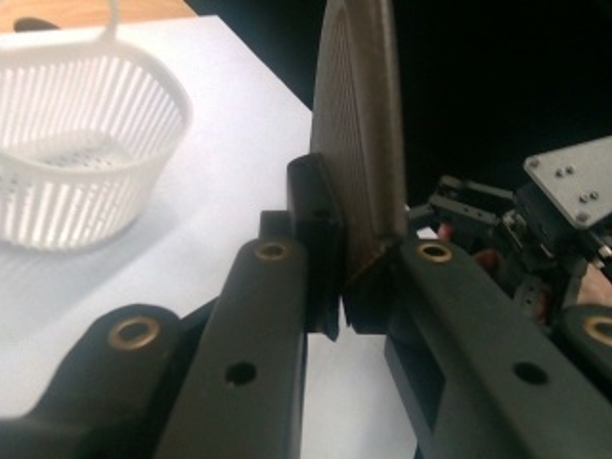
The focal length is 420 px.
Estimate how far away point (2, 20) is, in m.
0.385
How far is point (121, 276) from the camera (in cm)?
28.9
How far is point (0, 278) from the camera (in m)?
0.246
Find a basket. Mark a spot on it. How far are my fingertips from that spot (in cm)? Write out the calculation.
Where the fingertips would meet: pixel (320, 211), depth ≈ 10.8 cm
Basket: pixel (67, 115), depth ≈ 30.0 cm
Ahead = object depth - fingertip depth = 30.0 - 10.8 = 19.2 cm
Right of the fingertips ≈ -17.5 cm
Down from the fingertips ≈ -7.8 cm
Straight-line distance = sqrt(ahead^2 + right^2 + down^2) = sqrt(19.2^2 + (-17.5)^2 + (-7.8)^2) = 27.1 cm
